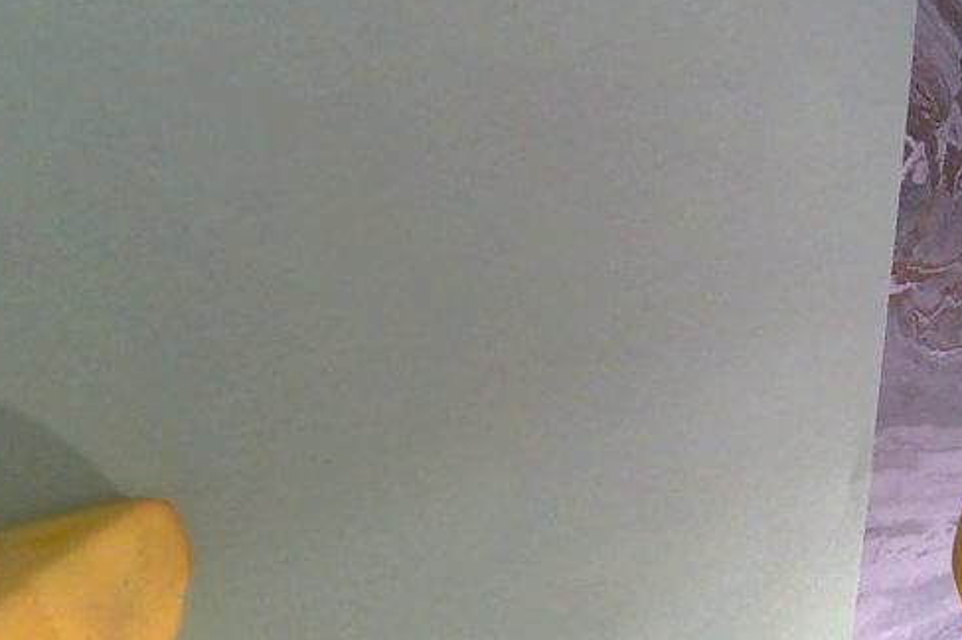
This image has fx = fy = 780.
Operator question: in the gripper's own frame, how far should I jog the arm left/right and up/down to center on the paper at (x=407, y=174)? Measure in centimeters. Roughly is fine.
It's 2 centimeters left and 4 centimeters up.
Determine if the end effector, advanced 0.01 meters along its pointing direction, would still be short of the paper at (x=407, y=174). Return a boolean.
True
